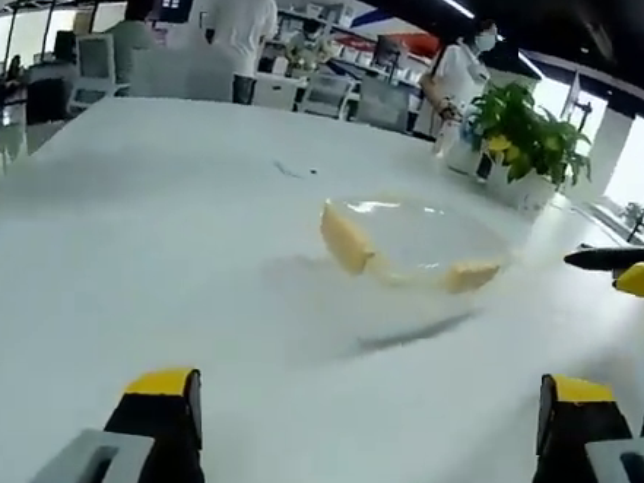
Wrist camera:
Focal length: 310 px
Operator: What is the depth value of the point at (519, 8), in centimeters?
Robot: 290.6 cm
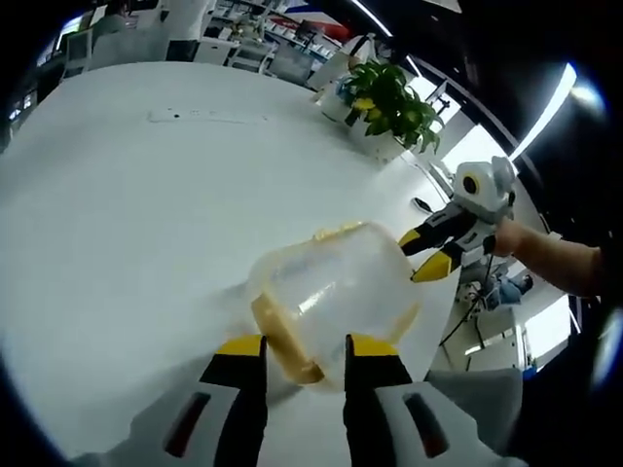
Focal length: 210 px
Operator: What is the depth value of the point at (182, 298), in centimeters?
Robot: 14.9 cm
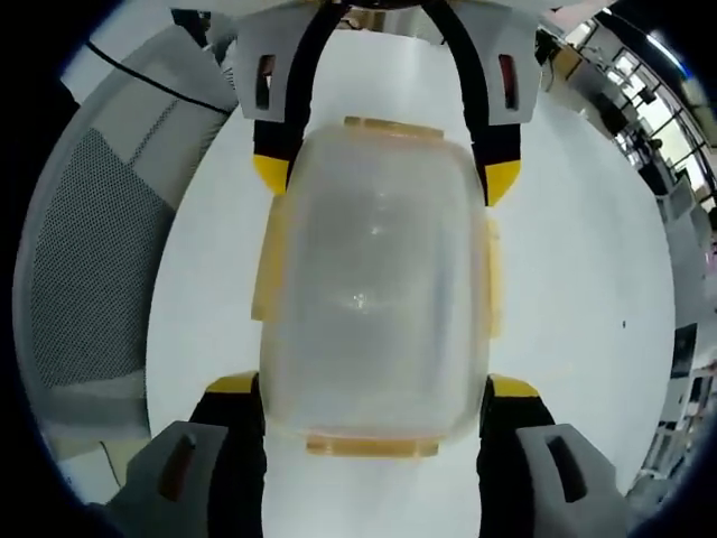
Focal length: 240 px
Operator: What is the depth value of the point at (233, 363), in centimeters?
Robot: 15.6 cm
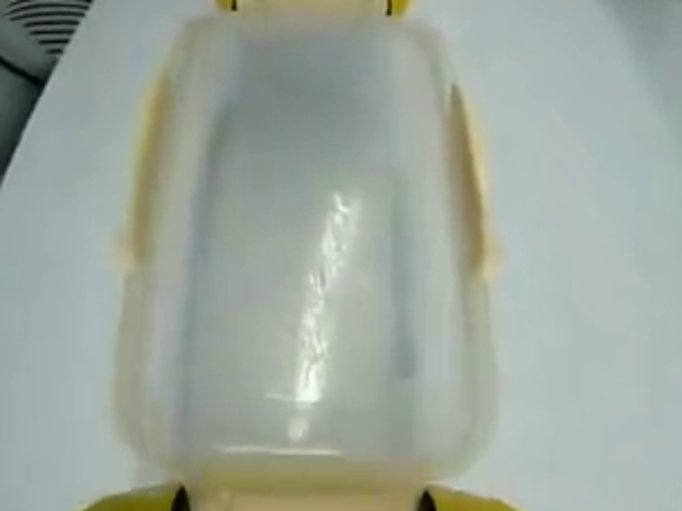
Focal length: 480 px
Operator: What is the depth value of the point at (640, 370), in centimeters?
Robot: 23.8 cm
